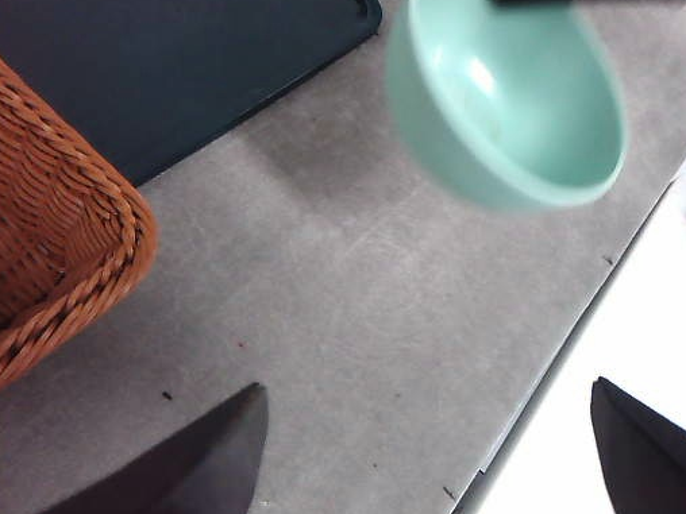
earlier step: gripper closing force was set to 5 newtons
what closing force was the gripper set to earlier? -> 5 newtons
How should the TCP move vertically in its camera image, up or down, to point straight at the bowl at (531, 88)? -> up
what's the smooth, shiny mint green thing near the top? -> it's a bowl.
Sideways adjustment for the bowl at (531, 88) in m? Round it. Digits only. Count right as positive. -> 0.06
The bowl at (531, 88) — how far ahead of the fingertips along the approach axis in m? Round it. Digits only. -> 0.25
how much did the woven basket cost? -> i can't tell what the basket cost from a photo.
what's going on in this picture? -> a mint green bowl is at the top above a grey surface, with part of an orange-brown woven basket on the left, a dark flat item behind it, and dark gripper fingers at the bottom.
